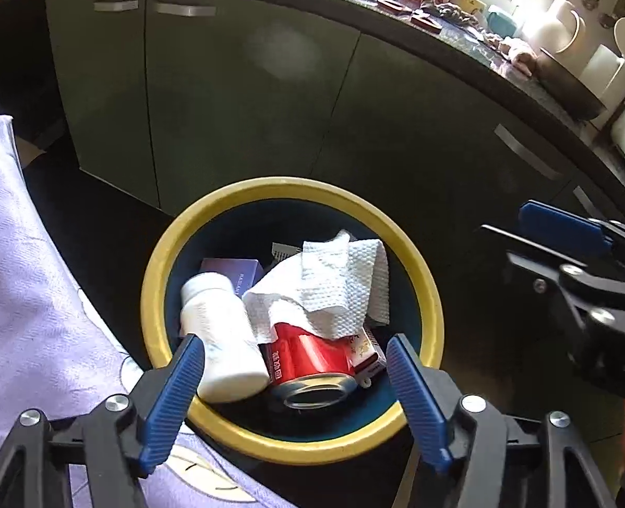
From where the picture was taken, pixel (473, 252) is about 0.597m away.
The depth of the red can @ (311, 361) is 0.212m.
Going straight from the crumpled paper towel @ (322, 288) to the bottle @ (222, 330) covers 0.087m.
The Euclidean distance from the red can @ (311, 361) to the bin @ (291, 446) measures 0.062m.
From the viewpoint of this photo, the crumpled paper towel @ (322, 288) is 0.248m away.
